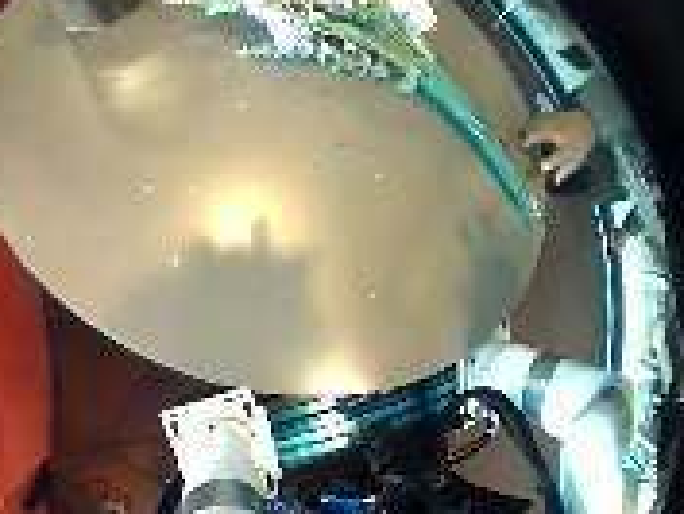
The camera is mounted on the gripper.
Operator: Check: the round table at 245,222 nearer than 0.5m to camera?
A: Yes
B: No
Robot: A
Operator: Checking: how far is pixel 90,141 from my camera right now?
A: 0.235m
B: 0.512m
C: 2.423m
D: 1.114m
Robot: A
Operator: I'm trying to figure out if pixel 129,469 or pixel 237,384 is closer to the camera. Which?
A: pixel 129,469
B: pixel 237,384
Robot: B
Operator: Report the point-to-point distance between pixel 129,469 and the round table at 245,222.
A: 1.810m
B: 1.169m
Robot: B
